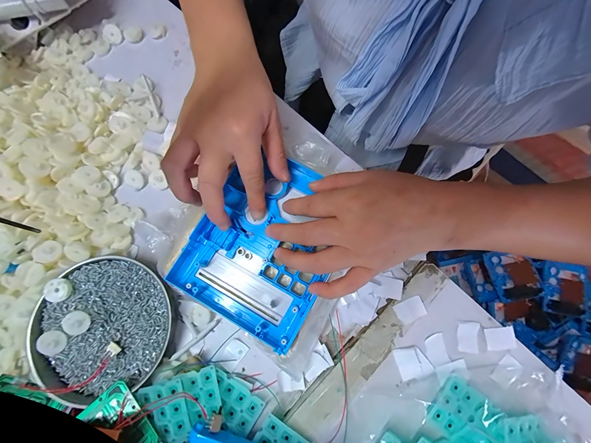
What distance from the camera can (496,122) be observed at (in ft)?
0.63

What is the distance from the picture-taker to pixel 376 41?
7.49 inches

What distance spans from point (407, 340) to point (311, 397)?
0.11m

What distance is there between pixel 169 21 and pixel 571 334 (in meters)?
1.31

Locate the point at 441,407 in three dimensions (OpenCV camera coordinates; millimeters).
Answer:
(135, 172, 230)

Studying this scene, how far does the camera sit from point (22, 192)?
0.859 ft

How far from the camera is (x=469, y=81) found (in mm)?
173

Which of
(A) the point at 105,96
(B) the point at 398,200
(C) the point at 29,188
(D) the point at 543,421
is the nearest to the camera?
(B) the point at 398,200

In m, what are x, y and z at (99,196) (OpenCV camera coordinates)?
(-0.225, -0.029, 0.286)

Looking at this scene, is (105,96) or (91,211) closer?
(91,211)

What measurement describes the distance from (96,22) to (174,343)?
1.438 feet

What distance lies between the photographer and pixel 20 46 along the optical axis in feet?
1.03

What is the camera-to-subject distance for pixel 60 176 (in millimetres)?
275

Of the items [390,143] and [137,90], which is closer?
[390,143]

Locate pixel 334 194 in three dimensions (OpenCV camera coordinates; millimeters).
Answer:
(33, -22, 207)

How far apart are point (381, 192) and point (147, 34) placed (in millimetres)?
381

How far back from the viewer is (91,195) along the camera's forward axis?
0.28 m

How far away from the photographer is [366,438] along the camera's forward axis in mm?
232

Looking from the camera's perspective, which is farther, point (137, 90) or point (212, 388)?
point (137, 90)

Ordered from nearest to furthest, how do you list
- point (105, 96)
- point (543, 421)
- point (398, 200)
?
point (398, 200) → point (543, 421) → point (105, 96)

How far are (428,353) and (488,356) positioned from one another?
0.06m

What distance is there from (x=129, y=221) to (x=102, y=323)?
0.358 feet

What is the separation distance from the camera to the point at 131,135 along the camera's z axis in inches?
11.87
